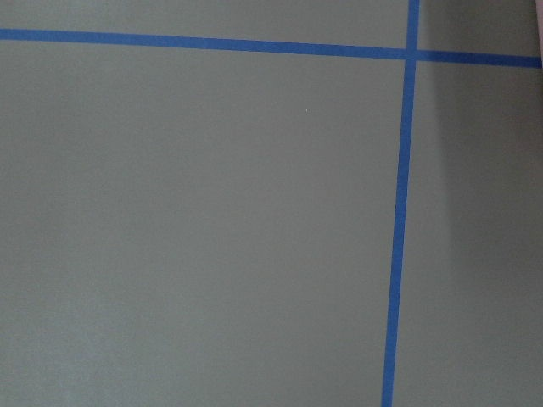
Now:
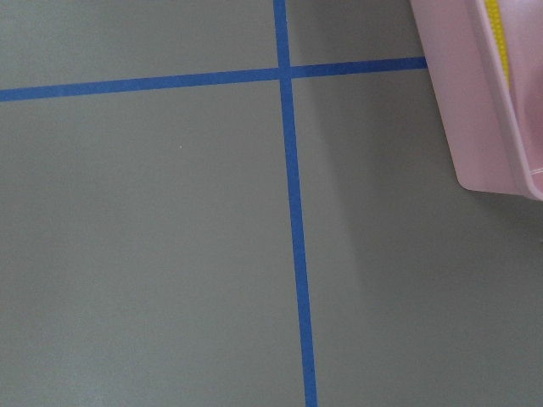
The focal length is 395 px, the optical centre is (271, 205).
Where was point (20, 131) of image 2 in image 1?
[162, 76]
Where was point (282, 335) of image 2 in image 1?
[373, 292]
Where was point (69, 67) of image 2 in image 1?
[215, 22]
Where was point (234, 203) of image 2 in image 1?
[347, 167]
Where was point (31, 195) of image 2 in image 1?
[165, 135]
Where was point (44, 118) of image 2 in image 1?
[185, 66]
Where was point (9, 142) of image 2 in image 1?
[151, 84]
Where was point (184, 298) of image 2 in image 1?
[290, 247]
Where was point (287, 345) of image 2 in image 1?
[376, 302]
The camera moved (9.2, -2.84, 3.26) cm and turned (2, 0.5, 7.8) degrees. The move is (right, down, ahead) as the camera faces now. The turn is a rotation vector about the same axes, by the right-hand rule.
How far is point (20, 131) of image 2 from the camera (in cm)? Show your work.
Match in image 1: (162, 76)
Lens distortion: small
Corrected for the turn = (162, 76) rotated by (-2, -0.5, -7.8) degrees = (144, 107)
Disparity in x = 144 − 20 = 124 px
Pixels from centre = 144 − 271 = -127 px
Depth = (focal length × move right − pixels from centre × move ahead) / disparity = (395 × 9.2 − (-127) × 3.26) / 124 = (3634 − (-414.02)) / 124 = 4048.02 / 124 = 32.6 cm
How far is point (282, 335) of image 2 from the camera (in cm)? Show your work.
Match in image 1: (373, 292)
Lens distortion: small
Corrected for the turn = (373, 292) rotated by (-2, -0.5, -7.8) degrees = (382, 292)
Disparity in x = 382 − 282 = 100 px
Pixels from centre = 382 − 271 = 111 px
Depth = (focal length × move right − pixels from centre × move ahead) / disparity = (395 × 9.2 − 111 × 3.26) / 100 = (3634 − 361.86) / 100 = 3272.14 / 100 = 32.7 cm
